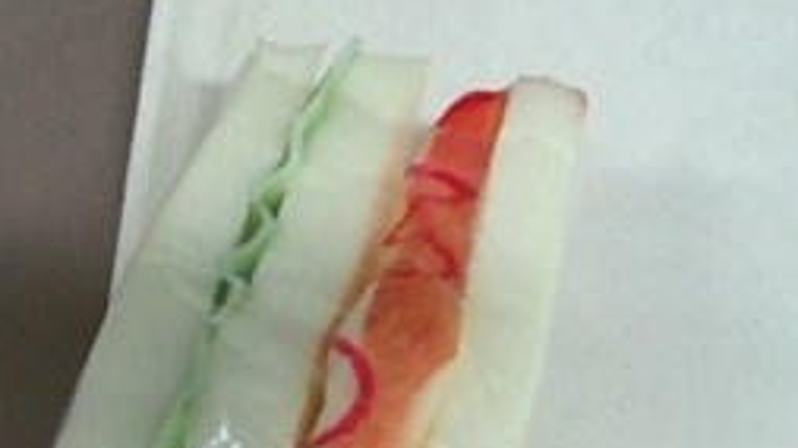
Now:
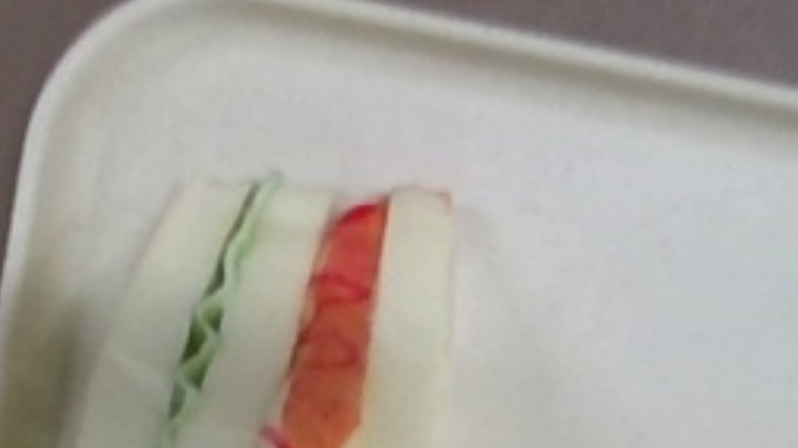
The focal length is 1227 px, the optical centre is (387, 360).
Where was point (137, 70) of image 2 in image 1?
out of view
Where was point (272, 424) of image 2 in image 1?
moved
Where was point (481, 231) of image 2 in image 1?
[612, 82]
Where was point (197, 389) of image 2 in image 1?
moved
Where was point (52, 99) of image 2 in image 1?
out of view
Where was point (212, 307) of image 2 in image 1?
moved
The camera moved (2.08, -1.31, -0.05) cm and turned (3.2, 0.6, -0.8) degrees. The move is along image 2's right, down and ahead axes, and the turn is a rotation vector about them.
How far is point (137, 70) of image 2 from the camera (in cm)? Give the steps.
Match in image 1: out of view, so can't triangulate
Depth by eye: about 21.3 cm
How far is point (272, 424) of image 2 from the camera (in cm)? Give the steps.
Match in image 1: it moved, so can't triangulate
Depth by eye: about 16.1 cm
